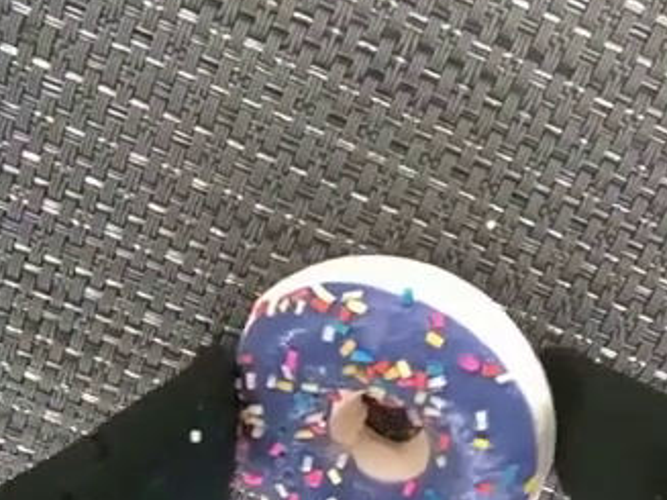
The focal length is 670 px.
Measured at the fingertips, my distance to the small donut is 0.5 inches.
